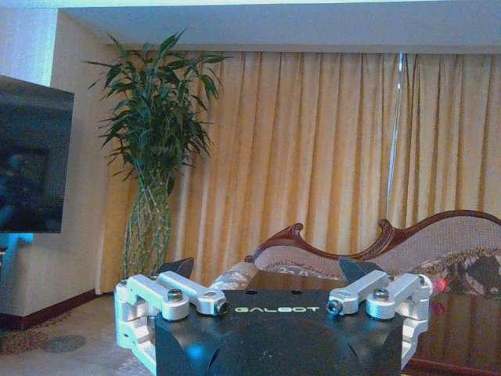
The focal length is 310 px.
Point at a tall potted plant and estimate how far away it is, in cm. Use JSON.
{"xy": [157, 129], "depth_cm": 204.5}
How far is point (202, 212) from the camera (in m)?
2.714
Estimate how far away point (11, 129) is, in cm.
184.1
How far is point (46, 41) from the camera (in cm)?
220.0
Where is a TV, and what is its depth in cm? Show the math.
Position in the image: (35, 111)
Opposite edges: (37, 84), (37, 232)
Span in pixels = 232 - 84 = 148 px
True span ~ 93.4 cm
Distance from the camera = focal length * true span / span in pixels = 310 * 93.4 / 148 = 195.6 cm
